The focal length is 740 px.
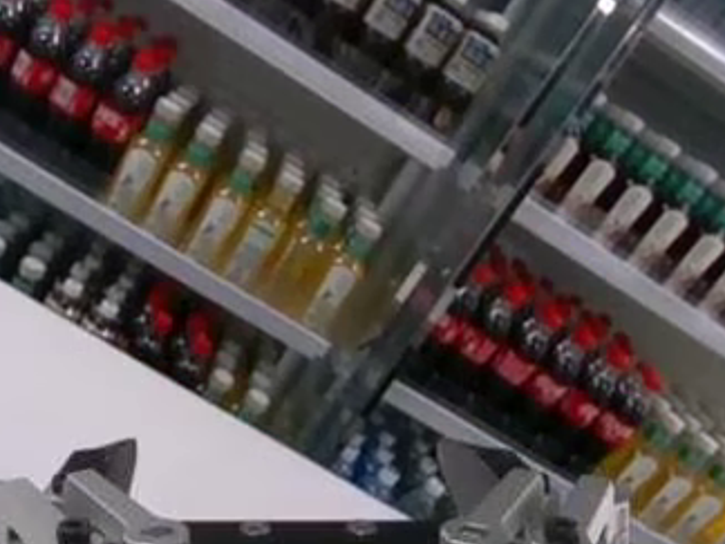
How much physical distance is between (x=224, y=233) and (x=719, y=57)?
78.4cm

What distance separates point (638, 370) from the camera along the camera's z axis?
4.466 ft

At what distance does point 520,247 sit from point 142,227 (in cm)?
77.3

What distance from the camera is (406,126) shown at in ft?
3.669

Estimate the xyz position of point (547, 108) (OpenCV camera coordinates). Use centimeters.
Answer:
(24.2, -21.9, 104.1)

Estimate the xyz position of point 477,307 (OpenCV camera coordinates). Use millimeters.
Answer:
(180, 58, 1238)

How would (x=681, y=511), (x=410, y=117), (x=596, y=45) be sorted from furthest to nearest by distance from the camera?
1. (x=681, y=511)
2. (x=410, y=117)
3. (x=596, y=45)

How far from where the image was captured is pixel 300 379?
1222mm

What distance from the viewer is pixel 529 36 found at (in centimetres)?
111.5

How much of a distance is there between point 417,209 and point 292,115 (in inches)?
15.51

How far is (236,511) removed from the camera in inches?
21.07

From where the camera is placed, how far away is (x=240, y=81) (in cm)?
138.8

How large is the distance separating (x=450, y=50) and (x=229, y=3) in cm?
34.4

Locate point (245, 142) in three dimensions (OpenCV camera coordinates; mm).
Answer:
(-197, -214, 1209)

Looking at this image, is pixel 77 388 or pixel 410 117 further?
pixel 410 117

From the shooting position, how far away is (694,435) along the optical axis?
4.437 feet

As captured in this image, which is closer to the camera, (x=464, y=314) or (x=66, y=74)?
(x=66, y=74)

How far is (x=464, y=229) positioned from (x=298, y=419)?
0.391 meters

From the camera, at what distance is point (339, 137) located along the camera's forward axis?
1.445 meters

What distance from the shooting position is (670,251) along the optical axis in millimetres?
1289

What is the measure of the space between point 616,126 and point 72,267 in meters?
0.910

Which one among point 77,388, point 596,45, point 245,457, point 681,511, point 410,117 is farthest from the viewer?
point 681,511
